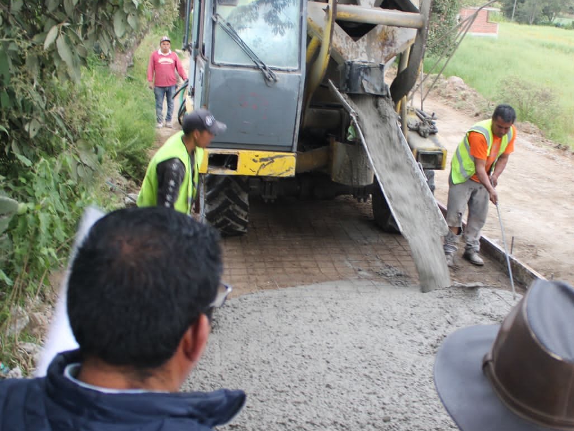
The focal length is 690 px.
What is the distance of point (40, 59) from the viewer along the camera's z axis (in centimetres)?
389

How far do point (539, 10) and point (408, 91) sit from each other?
72.3 metres

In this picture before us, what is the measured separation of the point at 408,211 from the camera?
5.63m

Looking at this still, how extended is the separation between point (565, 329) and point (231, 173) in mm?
5016

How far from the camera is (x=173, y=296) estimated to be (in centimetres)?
116

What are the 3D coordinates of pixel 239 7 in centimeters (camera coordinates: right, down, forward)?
(-40, -176, 595)

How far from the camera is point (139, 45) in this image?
16.9m

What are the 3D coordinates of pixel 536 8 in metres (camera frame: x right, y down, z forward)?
(25.74, -21.38, 69.83)

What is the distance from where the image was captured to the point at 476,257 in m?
6.40

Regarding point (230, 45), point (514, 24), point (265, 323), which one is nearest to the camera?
point (265, 323)

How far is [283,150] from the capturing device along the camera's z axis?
6.17 m

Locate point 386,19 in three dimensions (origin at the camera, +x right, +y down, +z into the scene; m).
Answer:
(0.85, -1.66, 5.87)

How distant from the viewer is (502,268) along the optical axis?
6.28 m

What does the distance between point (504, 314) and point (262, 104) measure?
2.67 meters

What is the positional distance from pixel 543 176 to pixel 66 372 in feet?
36.0

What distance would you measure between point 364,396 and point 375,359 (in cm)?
42

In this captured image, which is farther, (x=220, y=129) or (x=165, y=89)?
(x=165, y=89)

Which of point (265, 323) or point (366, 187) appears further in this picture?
point (366, 187)

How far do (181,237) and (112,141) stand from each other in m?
6.05

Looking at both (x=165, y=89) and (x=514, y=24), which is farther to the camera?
(x=514, y=24)

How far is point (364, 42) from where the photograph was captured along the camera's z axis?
616 centimetres

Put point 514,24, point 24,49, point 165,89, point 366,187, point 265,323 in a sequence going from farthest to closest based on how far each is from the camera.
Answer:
point 514,24 → point 165,89 → point 366,187 → point 265,323 → point 24,49

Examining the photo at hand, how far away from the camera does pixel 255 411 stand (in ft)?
11.7
